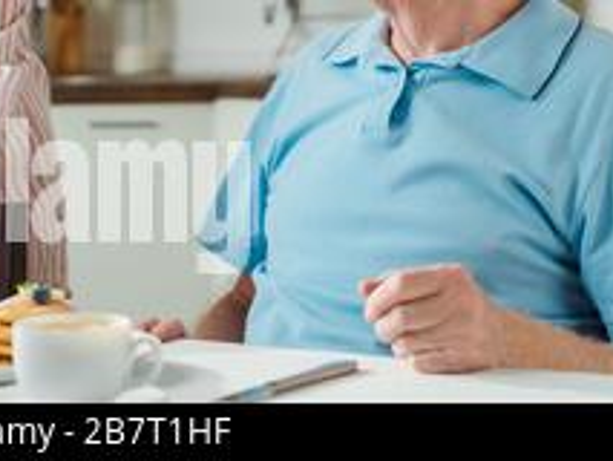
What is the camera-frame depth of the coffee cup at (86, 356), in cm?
103.9
